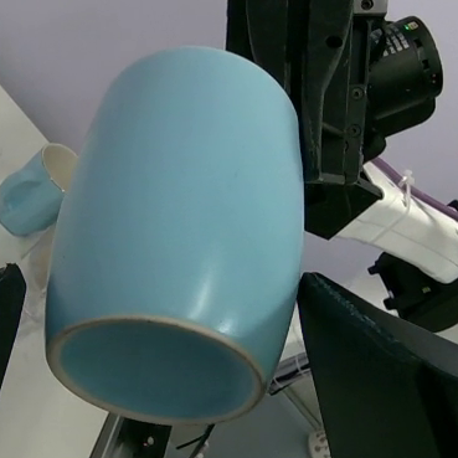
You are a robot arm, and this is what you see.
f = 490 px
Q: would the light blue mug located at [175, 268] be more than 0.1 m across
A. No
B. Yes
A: A. No
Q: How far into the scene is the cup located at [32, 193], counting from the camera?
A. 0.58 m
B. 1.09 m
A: A. 0.58 m
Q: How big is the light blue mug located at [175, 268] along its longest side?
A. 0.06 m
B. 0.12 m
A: B. 0.12 m
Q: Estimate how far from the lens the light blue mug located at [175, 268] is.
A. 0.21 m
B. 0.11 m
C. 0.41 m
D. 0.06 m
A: B. 0.11 m
